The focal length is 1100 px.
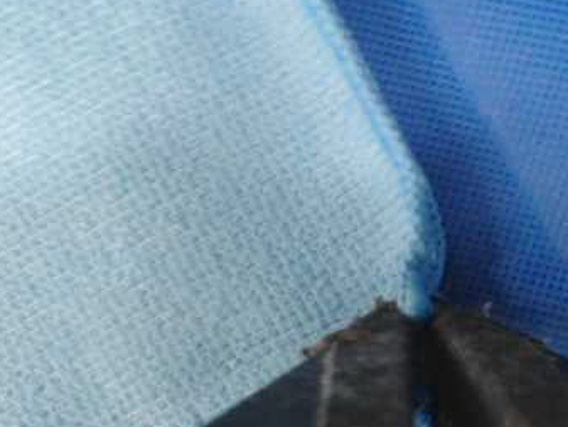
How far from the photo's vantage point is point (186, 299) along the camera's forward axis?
168 mm

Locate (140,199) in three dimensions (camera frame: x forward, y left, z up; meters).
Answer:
(0.172, 0.022, 0.002)

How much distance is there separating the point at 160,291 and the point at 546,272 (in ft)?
0.197

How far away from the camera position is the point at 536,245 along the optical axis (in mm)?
170

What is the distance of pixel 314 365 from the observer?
0.403 ft

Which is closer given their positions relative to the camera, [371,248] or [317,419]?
[317,419]

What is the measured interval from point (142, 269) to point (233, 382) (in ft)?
0.196

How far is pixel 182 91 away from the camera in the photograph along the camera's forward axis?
0.175 metres

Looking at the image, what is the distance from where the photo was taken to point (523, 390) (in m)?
0.111

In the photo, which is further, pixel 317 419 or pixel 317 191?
pixel 317 191

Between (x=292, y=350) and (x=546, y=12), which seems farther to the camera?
(x=546, y=12)

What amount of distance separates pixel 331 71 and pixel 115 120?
0.114 feet

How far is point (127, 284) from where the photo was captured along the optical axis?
0.170 m

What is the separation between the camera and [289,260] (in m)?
0.167

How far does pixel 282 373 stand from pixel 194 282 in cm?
5.4

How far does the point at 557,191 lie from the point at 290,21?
5.0 cm

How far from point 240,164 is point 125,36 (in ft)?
0.093

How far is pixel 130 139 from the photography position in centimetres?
17.4

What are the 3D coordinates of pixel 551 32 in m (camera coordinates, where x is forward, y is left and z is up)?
(0.176, -0.043, 0.029)

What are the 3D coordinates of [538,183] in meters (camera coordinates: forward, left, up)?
(0.172, -0.040, 0.005)

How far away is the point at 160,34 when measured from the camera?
0.583 feet
